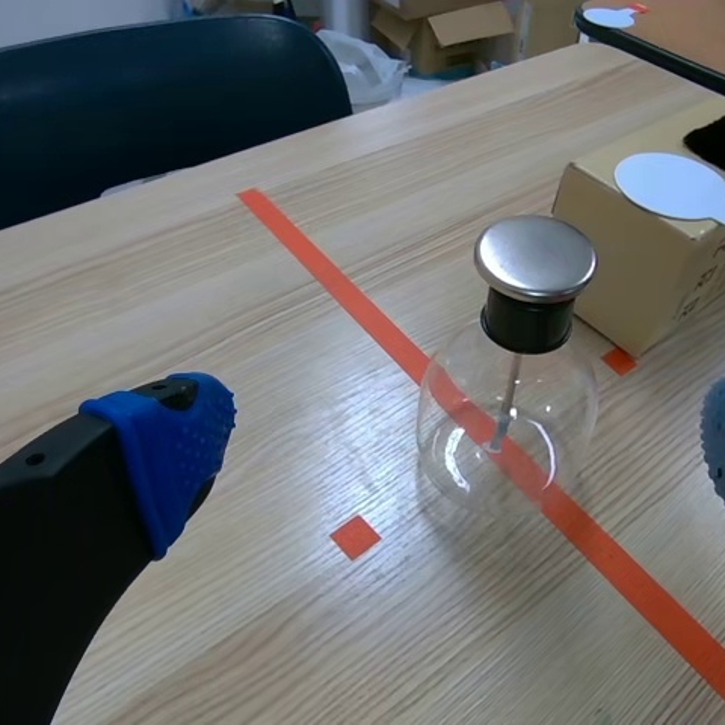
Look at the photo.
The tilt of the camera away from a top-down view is 40°.
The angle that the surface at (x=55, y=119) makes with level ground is 62°.
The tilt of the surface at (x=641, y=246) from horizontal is 85°.
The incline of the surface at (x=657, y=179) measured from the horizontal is 2°.
